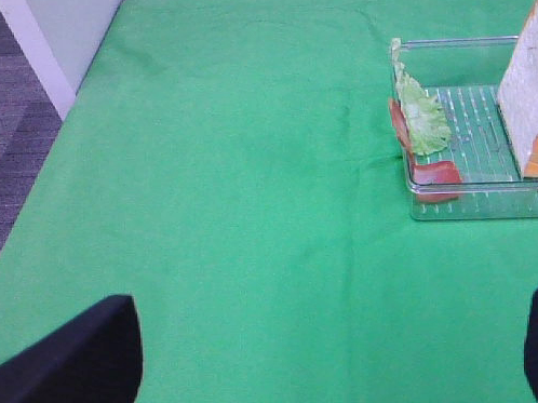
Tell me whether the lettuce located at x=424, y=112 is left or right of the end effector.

right

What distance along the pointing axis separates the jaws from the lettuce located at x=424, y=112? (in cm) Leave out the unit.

40.7

